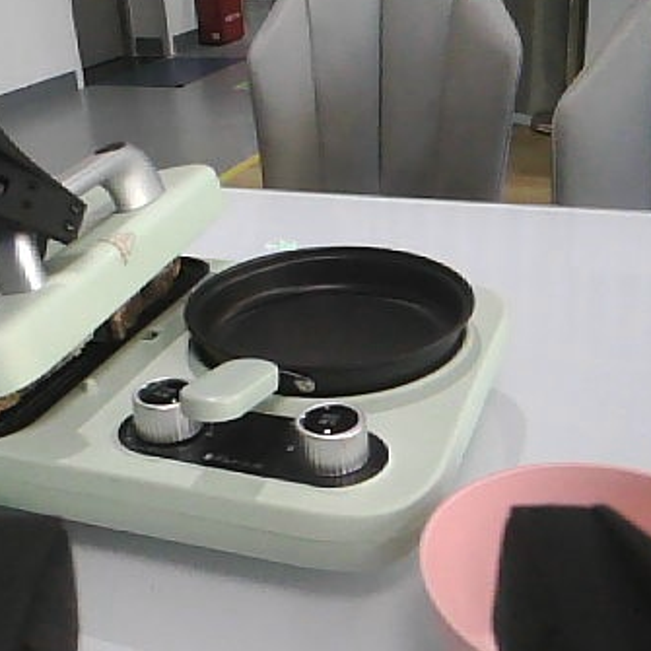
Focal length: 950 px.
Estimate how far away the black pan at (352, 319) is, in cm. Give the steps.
Actual size ≈ 15.5 cm
Opposite edges: (187, 321), (467, 321)
Size in pixels = 467 − 187 = 280 px
Distance = focal length × actual size ÷ size in pixels = 950 × 15.5 ÷ 280 = 52.6 cm
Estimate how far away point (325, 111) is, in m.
1.821
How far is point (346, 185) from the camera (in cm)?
187.1
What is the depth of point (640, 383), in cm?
58.9
